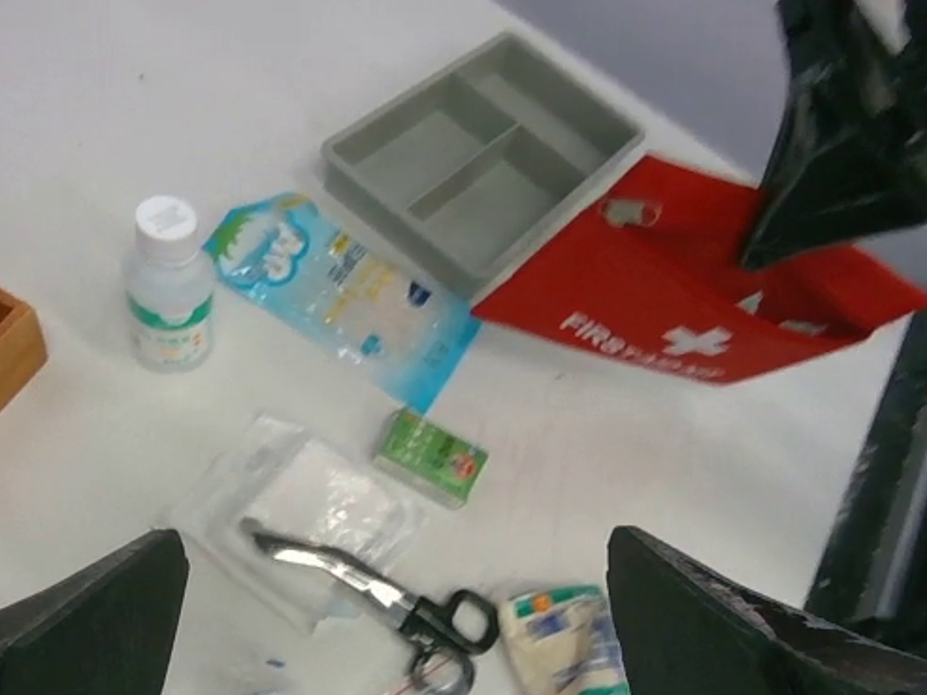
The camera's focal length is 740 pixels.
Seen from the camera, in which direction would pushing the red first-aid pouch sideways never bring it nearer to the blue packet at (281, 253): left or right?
right
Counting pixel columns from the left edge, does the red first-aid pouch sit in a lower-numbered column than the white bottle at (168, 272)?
no
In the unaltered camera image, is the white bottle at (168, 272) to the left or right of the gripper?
left
